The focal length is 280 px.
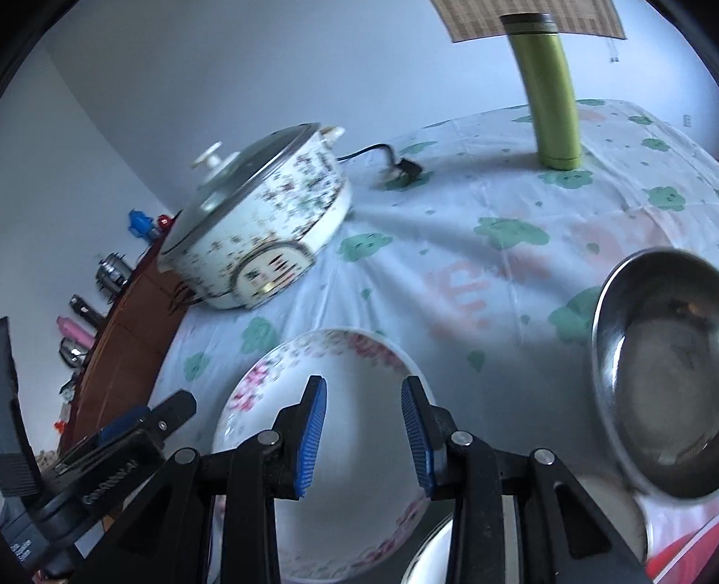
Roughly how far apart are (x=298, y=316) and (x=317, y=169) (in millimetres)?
163

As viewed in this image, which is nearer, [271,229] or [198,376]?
[271,229]

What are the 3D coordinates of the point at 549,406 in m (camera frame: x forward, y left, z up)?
(0.124, -0.109, -0.063)

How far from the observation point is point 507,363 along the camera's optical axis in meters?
0.154

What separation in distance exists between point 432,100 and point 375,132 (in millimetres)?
393

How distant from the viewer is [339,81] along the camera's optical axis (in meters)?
1.254

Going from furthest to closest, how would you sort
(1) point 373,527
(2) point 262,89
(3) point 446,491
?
(2) point 262,89, (1) point 373,527, (3) point 446,491

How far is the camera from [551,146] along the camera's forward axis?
23.1 centimetres

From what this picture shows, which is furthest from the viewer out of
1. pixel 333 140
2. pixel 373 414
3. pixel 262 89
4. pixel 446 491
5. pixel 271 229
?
pixel 262 89

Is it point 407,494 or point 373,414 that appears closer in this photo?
point 407,494

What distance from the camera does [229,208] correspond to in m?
0.243

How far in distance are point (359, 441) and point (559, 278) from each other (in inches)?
7.21

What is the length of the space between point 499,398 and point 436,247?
148 mm

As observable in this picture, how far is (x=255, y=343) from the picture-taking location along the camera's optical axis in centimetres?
28.5

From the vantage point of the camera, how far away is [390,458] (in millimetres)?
150

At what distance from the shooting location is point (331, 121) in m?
1.466

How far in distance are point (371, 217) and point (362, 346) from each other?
0.192 metres

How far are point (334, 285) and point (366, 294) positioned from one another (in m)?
0.044

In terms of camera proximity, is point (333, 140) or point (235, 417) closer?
point (235, 417)

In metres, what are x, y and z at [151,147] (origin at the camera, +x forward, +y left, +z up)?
(1.604, 1.681, 1.212)

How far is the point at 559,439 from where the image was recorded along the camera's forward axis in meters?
0.109

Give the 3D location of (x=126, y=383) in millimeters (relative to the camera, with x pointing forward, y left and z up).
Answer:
(1250, 1470, -542)

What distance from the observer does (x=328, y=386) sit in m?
0.206
